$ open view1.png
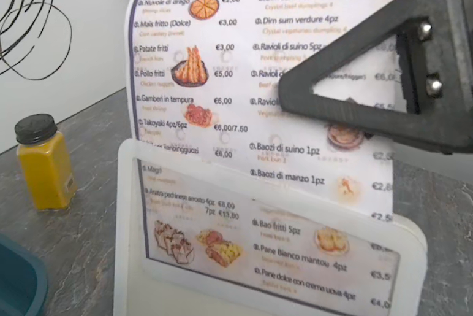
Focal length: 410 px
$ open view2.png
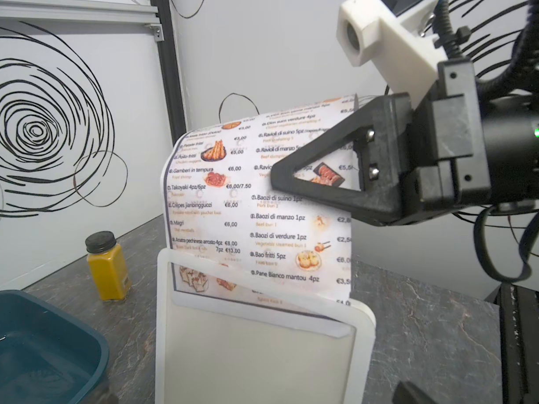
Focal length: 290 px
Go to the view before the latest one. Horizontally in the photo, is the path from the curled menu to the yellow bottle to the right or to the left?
left
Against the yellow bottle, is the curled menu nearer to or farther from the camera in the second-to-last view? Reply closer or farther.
closer
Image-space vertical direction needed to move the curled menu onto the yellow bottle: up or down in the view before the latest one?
down
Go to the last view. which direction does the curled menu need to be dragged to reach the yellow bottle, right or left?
left
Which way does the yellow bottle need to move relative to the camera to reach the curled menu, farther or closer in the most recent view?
closer
